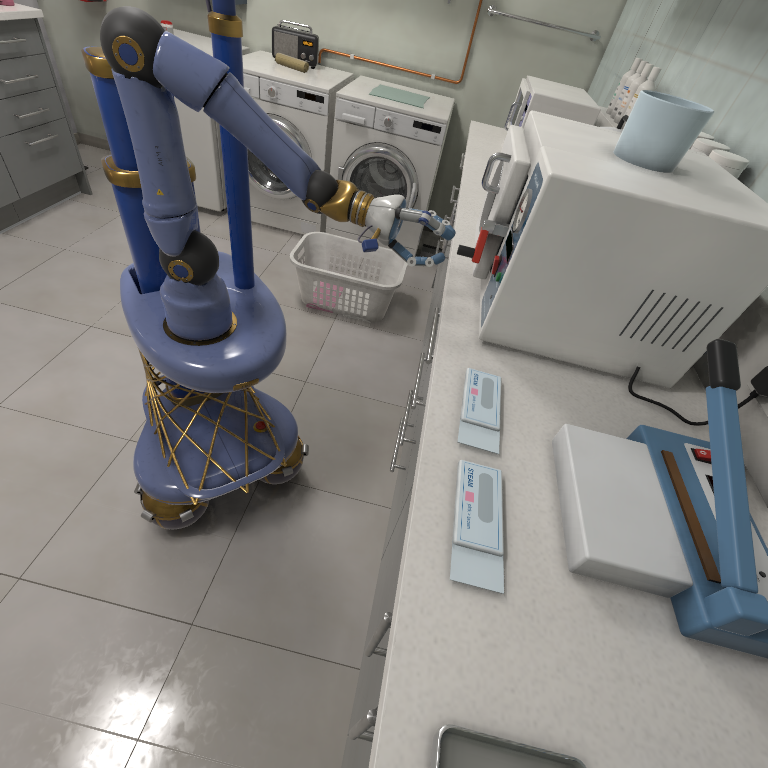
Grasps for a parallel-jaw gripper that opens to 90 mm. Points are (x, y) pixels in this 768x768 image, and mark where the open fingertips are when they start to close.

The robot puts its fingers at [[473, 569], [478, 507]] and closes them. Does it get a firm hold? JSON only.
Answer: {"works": false, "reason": "too_narrow"}

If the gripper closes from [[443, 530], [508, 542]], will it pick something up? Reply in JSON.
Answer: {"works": true}

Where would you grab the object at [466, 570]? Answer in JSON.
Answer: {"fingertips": [[444, 513], [508, 530]]}

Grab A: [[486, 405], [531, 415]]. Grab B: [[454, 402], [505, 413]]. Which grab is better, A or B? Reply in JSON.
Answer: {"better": "B", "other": "finger_hits_object"}

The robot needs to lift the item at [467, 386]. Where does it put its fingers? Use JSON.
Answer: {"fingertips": [[454, 403], [504, 416]]}

